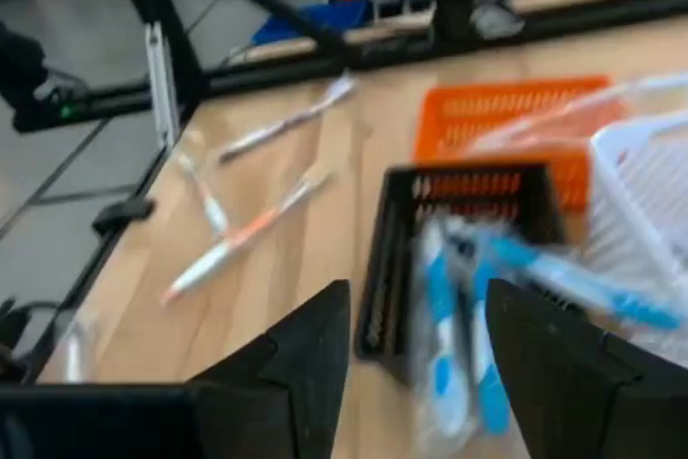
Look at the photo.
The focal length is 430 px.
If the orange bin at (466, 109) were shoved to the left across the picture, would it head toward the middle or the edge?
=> the middle
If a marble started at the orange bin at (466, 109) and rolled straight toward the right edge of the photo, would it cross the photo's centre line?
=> no
